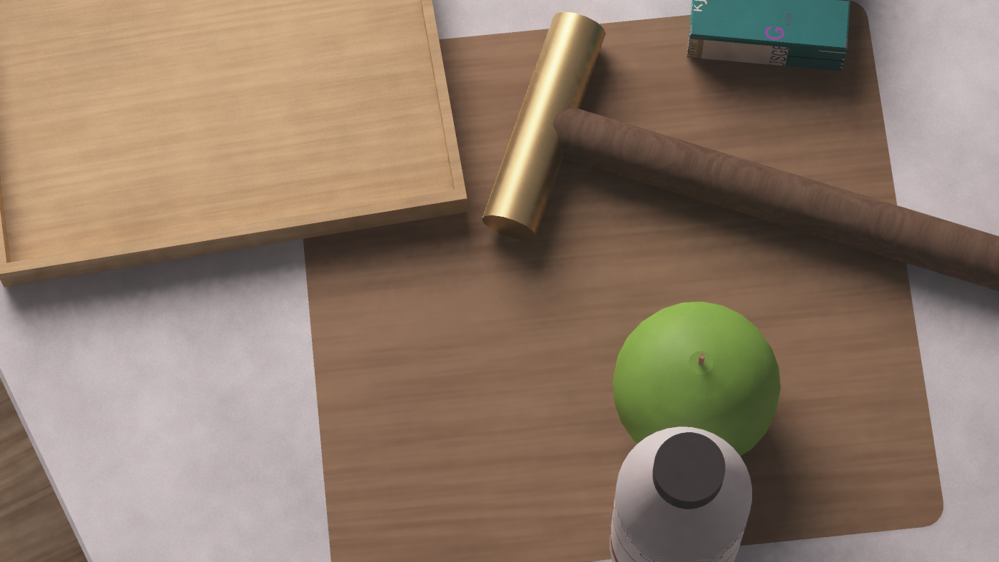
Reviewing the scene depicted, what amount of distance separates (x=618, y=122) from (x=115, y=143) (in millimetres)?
243

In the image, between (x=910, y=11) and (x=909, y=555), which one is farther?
(x=910, y=11)

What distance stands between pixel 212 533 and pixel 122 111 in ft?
0.707

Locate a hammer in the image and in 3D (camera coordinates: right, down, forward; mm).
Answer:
[700, 173], at (95, -51, 1387)

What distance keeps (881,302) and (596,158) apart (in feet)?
0.498

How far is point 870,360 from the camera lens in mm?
1383

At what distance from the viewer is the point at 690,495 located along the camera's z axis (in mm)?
1218

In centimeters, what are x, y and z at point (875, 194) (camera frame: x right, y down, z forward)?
(18.1, -4.2, 140.9)

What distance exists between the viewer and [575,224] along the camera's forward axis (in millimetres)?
1406

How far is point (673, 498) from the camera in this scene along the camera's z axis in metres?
1.219

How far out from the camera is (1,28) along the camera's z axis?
4.714 ft

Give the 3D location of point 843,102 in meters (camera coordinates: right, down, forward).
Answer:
(0.167, -0.087, 1.425)

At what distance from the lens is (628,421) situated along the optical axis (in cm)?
132.9

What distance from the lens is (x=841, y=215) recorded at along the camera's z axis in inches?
54.32

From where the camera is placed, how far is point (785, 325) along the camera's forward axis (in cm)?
138.9

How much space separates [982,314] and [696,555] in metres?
0.224
